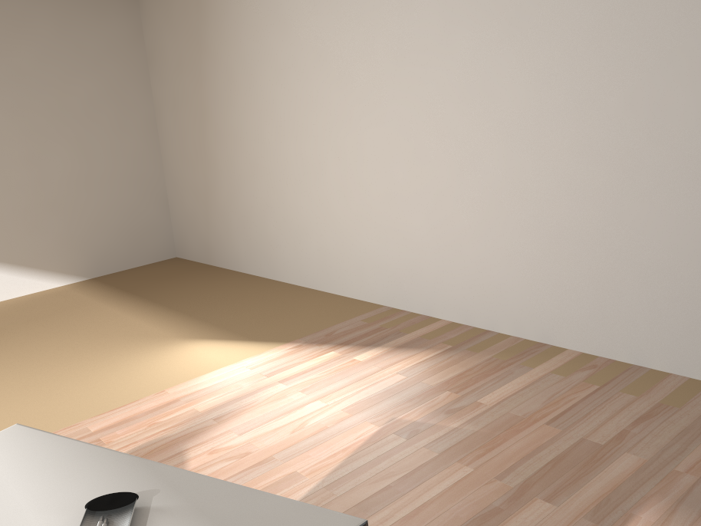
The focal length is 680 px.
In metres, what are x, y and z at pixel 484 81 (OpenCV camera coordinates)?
(0.69, -0.93, 3.40)

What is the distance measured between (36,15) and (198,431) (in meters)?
4.54

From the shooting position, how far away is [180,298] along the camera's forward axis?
17.5ft

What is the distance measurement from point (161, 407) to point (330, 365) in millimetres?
856

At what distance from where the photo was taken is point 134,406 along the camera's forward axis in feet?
11.2

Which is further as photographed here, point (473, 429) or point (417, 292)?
point (417, 292)

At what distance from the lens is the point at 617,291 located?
10.3 ft

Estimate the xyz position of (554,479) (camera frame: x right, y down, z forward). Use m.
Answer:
(0.69, 0.72, 2.39)

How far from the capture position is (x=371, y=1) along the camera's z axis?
12.7 ft

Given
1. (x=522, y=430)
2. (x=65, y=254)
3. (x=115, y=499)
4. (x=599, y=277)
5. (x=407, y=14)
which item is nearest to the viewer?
(x=115, y=499)

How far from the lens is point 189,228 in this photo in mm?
6574

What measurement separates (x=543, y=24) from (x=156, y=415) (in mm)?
2581

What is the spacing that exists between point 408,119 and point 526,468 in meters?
2.12

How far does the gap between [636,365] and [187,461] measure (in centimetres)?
200

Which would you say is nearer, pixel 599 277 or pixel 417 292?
pixel 599 277

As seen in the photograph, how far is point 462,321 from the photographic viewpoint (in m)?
3.96

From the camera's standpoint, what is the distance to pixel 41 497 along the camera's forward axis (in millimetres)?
1308

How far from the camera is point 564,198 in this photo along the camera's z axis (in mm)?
3214

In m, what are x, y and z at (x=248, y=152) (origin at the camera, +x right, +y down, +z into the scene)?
(-0.83, -0.89, 5.40)

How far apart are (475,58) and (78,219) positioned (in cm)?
434

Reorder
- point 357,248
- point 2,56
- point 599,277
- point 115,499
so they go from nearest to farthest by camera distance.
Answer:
point 115,499 → point 599,277 → point 357,248 → point 2,56

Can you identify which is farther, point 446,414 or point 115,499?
point 446,414

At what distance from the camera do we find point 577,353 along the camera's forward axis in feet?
11.0
